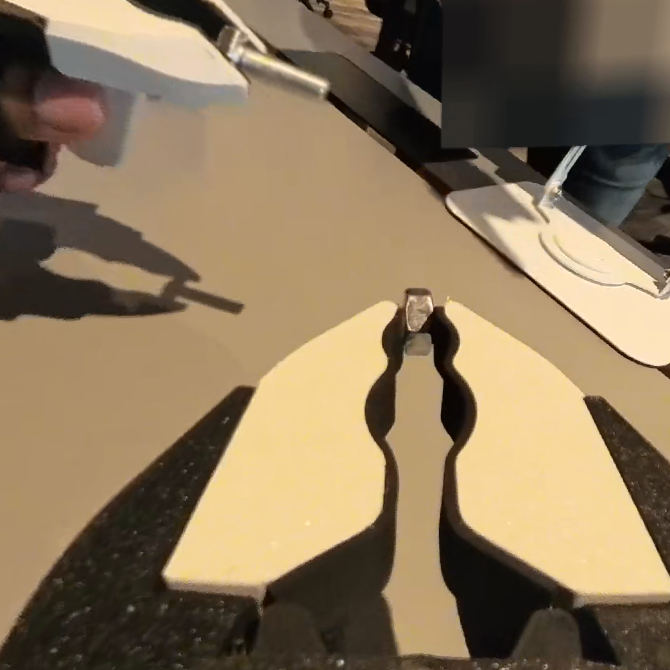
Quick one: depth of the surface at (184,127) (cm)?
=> Approximately 41.8 centimeters
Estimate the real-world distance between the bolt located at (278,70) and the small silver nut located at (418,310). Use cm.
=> Approximately 10.8 centimeters
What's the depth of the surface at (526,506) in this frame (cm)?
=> Approximately 6.8 centimeters
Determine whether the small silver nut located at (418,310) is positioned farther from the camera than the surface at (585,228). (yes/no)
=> No
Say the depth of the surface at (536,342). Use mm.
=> Approximately 321 millimeters
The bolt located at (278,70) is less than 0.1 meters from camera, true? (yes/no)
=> No
